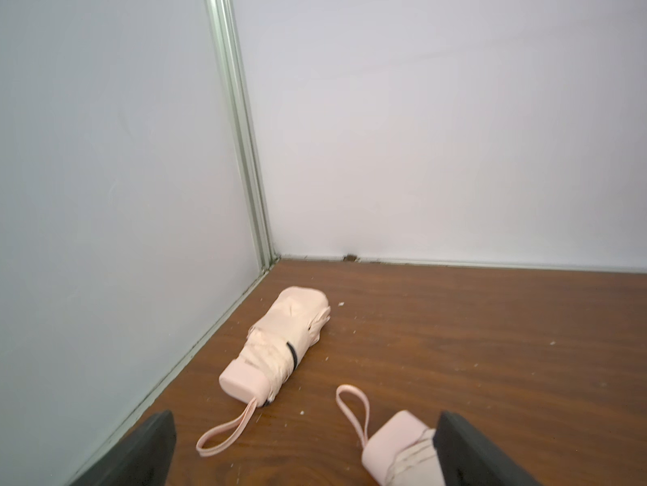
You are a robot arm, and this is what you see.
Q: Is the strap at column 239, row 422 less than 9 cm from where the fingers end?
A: no
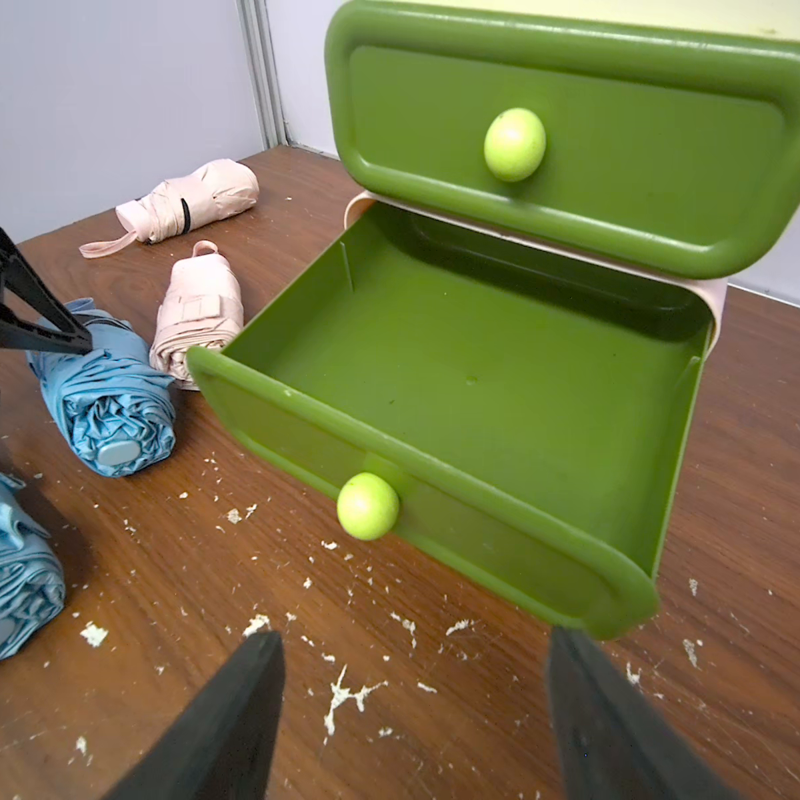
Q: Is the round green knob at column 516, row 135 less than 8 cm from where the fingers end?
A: no
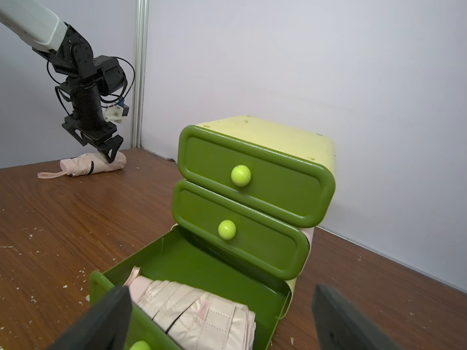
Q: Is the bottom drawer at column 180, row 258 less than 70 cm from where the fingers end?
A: yes
